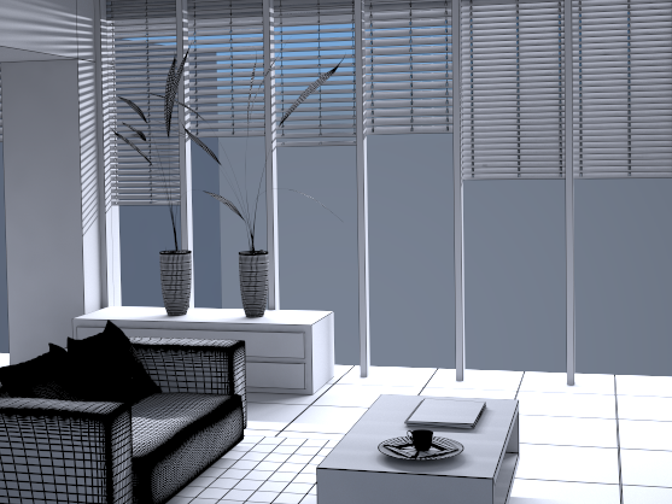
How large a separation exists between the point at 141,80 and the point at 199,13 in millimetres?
650

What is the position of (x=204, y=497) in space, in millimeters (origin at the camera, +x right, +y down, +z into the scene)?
(-593, 1104, 4857)

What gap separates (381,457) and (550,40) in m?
3.80

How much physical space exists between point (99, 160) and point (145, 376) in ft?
8.65

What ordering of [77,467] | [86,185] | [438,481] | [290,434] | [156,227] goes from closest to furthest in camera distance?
[438,481] < [77,467] < [290,434] < [86,185] < [156,227]

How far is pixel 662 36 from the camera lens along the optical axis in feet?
22.2

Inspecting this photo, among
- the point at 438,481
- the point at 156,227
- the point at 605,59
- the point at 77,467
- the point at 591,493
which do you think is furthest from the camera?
the point at 156,227

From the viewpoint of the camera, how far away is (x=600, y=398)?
21.7ft

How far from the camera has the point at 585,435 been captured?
19.0ft

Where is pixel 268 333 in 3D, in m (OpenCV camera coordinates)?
(-0.43, 0.52, 6.83)

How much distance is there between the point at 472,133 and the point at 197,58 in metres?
2.04

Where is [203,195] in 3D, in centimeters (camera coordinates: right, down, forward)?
(-249, -106, 1990)

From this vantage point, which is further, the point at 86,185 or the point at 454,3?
the point at 86,185

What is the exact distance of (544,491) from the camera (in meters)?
4.88

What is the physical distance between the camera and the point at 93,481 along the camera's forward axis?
4201 mm

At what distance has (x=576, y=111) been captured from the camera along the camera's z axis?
6.92 m

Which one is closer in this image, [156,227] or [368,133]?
[368,133]

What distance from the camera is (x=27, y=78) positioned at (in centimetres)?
744

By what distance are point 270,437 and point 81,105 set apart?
2.93m

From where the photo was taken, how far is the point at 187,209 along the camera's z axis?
24.7 ft

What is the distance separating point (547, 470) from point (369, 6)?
3.49m

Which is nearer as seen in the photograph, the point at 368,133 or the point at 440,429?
the point at 440,429

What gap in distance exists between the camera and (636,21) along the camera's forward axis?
6782 mm
